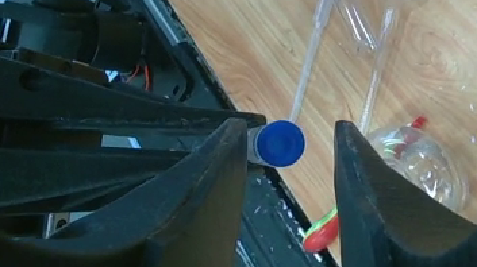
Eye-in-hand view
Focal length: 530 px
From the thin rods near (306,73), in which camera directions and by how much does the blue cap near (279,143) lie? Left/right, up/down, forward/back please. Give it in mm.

4 left, then 13 down, then 287 back

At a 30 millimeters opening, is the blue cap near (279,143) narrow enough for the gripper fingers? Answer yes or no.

Yes

